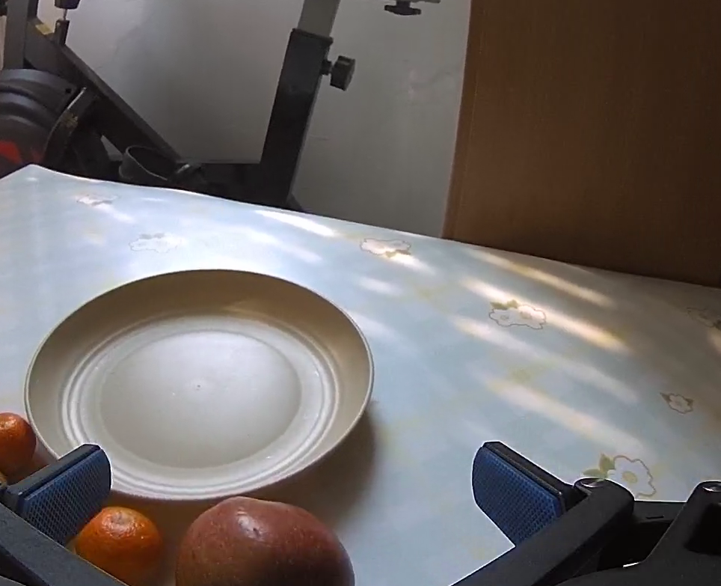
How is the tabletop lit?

Bright streaks of light and soft shadows

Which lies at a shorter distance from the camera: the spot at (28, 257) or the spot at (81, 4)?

the spot at (28, 257)

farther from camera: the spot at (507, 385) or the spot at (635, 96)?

the spot at (635, 96)

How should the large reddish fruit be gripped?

Gently, around its sides

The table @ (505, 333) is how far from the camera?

15.5 inches

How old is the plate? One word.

Unknown

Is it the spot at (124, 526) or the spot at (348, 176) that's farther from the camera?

the spot at (348, 176)

